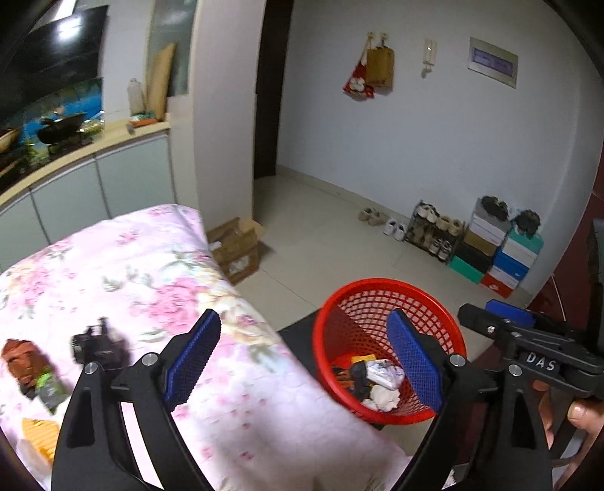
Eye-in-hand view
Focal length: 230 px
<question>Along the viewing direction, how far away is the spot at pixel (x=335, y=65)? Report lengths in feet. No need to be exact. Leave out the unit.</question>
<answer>5</answer>
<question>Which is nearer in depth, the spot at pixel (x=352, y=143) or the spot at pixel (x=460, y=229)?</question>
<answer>spot at pixel (x=460, y=229)</answer>
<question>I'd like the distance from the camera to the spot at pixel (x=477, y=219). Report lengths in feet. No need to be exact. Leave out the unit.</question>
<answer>4</answer>
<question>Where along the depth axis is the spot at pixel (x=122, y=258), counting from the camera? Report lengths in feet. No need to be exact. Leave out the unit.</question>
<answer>1</answer>
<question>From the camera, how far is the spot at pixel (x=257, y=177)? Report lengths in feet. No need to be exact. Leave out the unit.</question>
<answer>8</answer>
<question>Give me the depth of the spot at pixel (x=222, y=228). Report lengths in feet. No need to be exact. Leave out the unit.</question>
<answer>4</answer>
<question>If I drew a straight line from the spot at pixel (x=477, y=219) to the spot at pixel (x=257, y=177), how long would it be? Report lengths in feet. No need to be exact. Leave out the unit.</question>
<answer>7</answer>
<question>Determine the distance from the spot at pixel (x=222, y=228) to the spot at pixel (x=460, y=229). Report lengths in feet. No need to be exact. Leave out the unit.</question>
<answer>5</answer>
